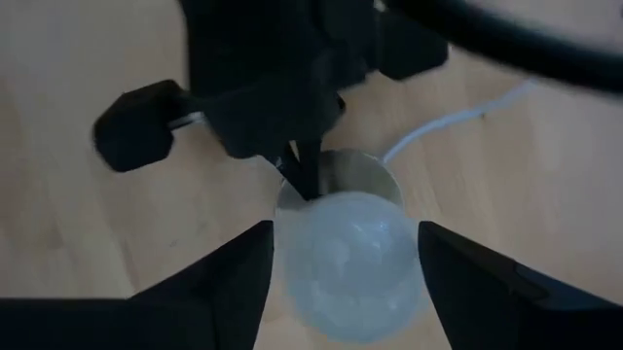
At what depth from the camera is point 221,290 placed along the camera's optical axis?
62mm

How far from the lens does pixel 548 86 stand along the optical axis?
24.7cm

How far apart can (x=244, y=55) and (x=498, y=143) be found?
8.88 inches

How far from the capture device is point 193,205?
26.4 cm

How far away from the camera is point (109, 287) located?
0.890 feet

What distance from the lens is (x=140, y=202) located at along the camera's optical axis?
265 mm

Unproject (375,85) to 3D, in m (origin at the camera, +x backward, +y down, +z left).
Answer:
(-0.252, -0.073, -0.048)

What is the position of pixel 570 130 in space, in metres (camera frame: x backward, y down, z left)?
(-0.249, -0.036, -0.205)

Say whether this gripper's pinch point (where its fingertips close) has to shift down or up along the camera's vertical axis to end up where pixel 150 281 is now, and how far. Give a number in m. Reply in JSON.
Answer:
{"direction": "down", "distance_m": 0.073}

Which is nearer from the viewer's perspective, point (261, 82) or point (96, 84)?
point (261, 82)

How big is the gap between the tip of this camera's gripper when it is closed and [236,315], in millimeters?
50

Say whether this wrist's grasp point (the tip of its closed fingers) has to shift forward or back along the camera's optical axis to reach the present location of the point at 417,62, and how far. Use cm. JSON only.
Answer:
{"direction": "forward", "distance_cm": 5.4}

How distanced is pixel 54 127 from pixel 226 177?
15.1 centimetres

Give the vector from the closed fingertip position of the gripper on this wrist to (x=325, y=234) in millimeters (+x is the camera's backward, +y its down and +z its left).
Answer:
(-12, 4, 6)

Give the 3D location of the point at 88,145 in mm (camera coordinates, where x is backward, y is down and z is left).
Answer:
(-262, -26, 191)

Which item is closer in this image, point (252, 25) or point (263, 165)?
point (252, 25)

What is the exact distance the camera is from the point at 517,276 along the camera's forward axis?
0.065 meters

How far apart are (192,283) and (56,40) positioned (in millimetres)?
300

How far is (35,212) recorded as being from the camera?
26.8 centimetres

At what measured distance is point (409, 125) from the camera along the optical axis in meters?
0.254

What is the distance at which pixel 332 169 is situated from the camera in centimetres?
24.5

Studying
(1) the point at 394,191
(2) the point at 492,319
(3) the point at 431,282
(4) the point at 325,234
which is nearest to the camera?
(2) the point at 492,319

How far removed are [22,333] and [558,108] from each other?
32.0 centimetres

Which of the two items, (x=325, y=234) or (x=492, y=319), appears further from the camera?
(x=325, y=234)

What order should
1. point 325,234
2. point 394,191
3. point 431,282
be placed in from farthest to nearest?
point 394,191 → point 325,234 → point 431,282

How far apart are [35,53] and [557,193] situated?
44.3 cm

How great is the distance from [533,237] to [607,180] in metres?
0.073
